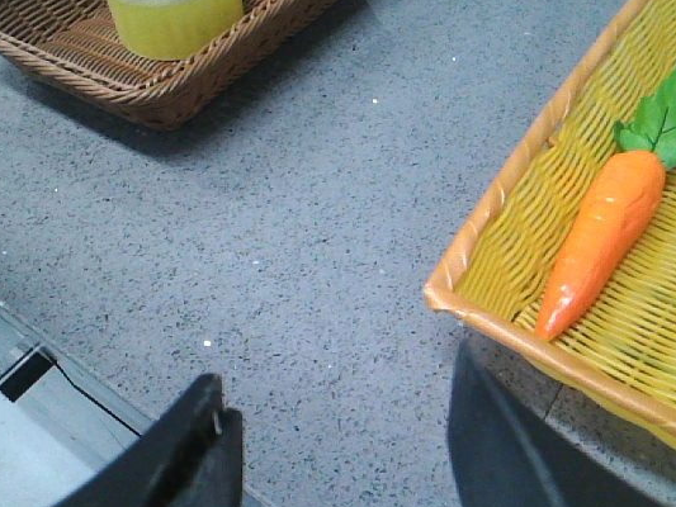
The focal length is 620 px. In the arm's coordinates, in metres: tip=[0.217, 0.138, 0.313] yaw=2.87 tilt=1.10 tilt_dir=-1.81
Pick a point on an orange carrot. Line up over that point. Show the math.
Orange carrot: pixel (603, 240)
Where the gripper would land: below the image
Gap right in the image ≈ 0.135 m
Gap up in the image ≈ 0.178 m
Image right, in the arm's axes = (cos(yaw), sin(yaw)) = (cos(2.87), sin(2.87)) = (-0.963, 0.268)
Image up, in the arm's axes = (-sin(yaw), cos(yaw)) = (-0.268, -0.963)
Move = gap right * image right + gap up * image up = 0.135 * (-0.963, 0.268) + 0.178 * (-0.268, -0.963) = (-0.178, -0.135) m
New position = tip + move = (0.217, 0.138) + (-0.178, -0.135) = (0.039, 0.003) m
Distance to move = sqrt((-0.178)^2 + (-0.135)^2) = 0.223 m
Lined up to begin with (within 0.02 m)? 0.223 >= 0.02, so no
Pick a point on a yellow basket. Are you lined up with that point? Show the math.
Yellow basket: pixel (523, 233)
Where the gripper would land: below the image
Gap right in the image ≈ 0.092 m
Gap up in the image ≈ 0.180 m
Image right, in the arm's axes = (cos(yaw), sin(yaw)) = (cos(2.87), sin(2.87)) = (-0.963, 0.268)
Image up, in the arm's axes = (-sin(yaw), cos(yaw)) = (-0.268, -0.963)
Move = gap right * image right + gap up * image up = 0.092 * (-0.963, 0.268) + 0.180 * (-0.268, -0.963) = (-0.137, -0.149) m
New position = tip + move = (0.217, 0.138) + (-0.137, -0.149) = (0.080, -0.011) m
Distance to move = sqrt((-0.137)^2 + (-0.149)^2) = 0.202 m
Lined up (within 0.02 m)? 0.202 >= 0.02, so no
